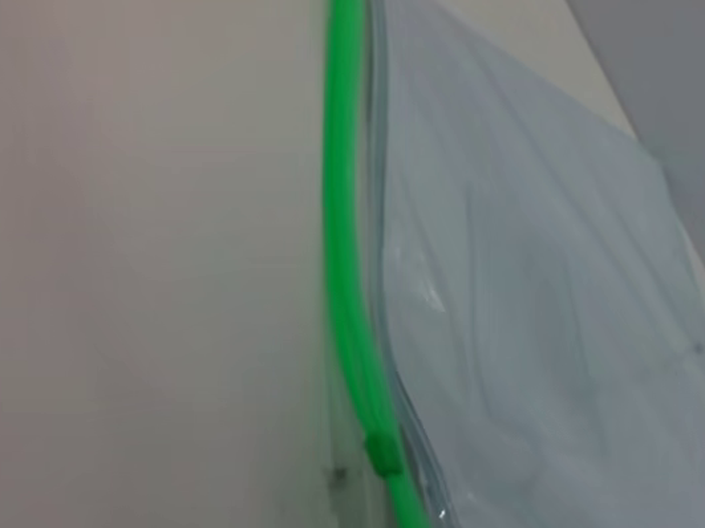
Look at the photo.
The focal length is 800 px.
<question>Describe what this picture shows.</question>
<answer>A blurry close-up shows a translucent plastic bag with a bright green zip strip and slider along its edge, lying on a pale surface.</answer>
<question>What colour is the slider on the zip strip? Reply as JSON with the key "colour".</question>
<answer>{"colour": "green"}</answer>
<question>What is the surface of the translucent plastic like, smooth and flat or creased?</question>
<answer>It is creased, with soft folds and a few shiny highlights.</answer>
<question>Please verify whether the lens is less than 60 centimeters from the zipper @ (344, 219).</question>
<answer>yes</answer>
